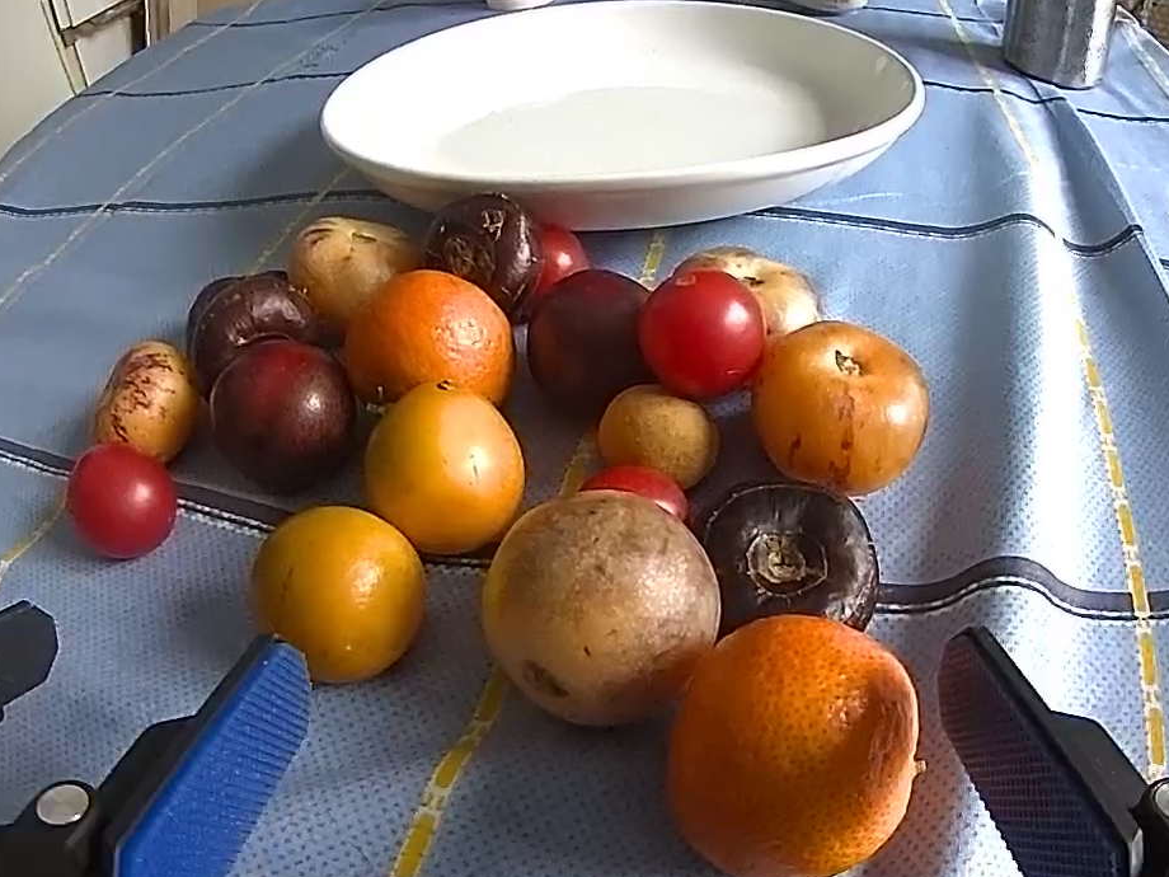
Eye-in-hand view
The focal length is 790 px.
### How wide is the tomato at x=704, y=323 from the gripper's point of view? A rough figure will do.
0.03 metres

### The tomato at x=704, y=323 or the orange at x=797, y=730, farther from camera?
the tomato

